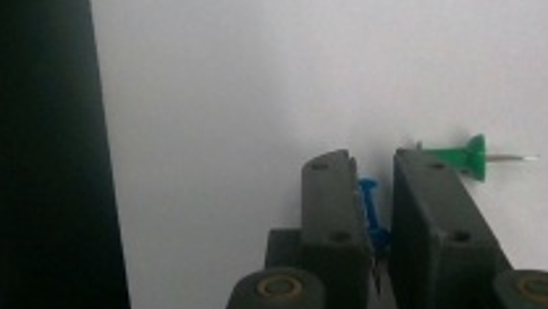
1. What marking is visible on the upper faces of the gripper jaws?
Small round holes
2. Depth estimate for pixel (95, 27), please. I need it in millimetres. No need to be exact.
130 mm.
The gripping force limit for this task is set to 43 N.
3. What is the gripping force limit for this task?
The gripping force limit for this task is 43 N.
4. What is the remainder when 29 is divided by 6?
Five
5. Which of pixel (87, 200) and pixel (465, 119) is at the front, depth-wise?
Pixel (465, 119).
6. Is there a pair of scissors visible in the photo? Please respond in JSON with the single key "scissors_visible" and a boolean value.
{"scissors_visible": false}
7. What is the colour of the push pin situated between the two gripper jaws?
Blue
